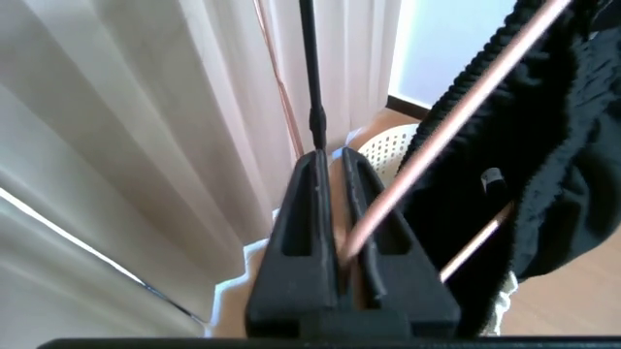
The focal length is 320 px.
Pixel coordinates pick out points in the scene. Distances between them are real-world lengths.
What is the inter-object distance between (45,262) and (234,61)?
535 mm

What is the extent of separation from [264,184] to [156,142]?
16.20 inches

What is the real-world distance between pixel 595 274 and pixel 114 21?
169.5cm

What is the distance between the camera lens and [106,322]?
73.9 centimetres

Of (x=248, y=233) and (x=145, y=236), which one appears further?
(x=248, y=233)

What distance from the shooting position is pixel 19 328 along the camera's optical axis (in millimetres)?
577

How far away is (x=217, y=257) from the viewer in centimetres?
98.8

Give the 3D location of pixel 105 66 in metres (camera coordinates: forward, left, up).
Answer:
(0.517, 0.332, 0.179)

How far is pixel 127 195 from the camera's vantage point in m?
0.655

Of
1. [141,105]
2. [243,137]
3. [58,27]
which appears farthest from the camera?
[243,137]

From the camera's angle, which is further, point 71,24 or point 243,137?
point 243,137

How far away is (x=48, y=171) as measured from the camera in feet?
1.681

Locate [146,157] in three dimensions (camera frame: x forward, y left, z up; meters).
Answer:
(0.654, 0.334, 0.037)

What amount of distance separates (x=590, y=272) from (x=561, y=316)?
23.0 centimetres

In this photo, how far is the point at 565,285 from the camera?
47.03 inches

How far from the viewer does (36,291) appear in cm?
57.6

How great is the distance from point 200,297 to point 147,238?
35.3 cm

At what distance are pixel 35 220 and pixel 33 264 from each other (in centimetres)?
8.8

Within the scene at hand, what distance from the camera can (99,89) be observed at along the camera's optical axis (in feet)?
1.728

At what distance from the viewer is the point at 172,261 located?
0.837 meters

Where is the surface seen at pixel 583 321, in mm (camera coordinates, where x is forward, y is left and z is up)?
(1113, -982, -521)

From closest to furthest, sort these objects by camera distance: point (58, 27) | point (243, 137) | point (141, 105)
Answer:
point (58, 27) < point (141, 105) < point (243, 137)
